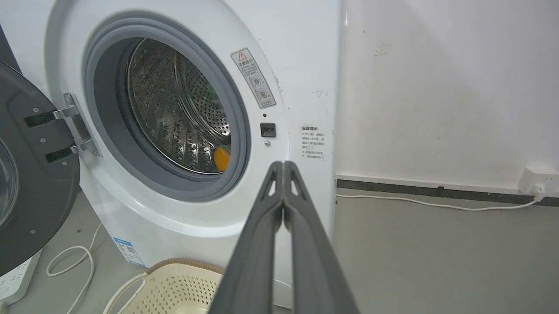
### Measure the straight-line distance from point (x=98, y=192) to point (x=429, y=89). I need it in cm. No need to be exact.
Approximately 98cm

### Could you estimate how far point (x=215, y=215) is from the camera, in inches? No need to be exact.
Approximately 17in

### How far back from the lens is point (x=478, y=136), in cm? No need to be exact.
Approximately 68cm

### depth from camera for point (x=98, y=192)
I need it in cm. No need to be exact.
Approximately 50cm

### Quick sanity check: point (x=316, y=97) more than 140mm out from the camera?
Yes

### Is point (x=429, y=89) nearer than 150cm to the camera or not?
Yes

